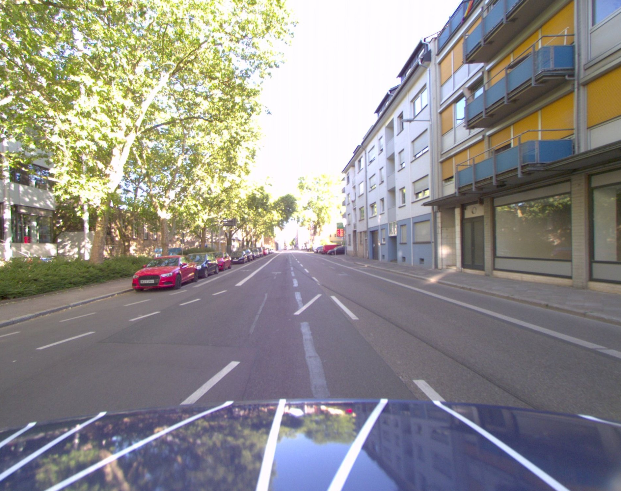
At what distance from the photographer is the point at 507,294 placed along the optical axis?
32.8 feet

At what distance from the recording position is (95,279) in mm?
12576

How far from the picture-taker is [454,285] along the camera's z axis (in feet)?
40.8

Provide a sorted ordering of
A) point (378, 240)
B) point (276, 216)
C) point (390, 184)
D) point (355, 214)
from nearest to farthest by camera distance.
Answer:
point (390, 184) < point (378, 240) < point (355, 214) < point (276, 216)

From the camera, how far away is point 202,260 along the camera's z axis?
62.9 ft

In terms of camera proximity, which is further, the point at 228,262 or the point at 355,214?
the point at 355,214

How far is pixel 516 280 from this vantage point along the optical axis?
485 inches

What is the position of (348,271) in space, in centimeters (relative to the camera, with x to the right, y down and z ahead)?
(239, 171, 2012)

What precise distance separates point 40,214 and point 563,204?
35217 mm

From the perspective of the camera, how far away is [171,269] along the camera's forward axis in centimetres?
1204

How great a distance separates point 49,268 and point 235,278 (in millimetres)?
8326

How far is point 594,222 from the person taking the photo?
9.38 metres

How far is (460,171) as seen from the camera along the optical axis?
51.9 ft

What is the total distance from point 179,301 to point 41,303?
14.8 feet

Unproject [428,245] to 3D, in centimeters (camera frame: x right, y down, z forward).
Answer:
(709, 6, 1922)

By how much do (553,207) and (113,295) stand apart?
1840 centimetres

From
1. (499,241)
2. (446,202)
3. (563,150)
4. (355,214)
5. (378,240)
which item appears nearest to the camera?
(563,150)

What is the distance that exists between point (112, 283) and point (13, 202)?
54.1 feet

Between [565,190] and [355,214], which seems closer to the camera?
[565,190]

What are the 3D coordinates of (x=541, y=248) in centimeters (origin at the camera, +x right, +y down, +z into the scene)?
(960, 13, 1366)

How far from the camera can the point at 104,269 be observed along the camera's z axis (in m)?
13.6

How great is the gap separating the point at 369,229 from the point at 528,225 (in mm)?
19561

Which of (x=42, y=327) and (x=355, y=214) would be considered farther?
(x=355, y=214)
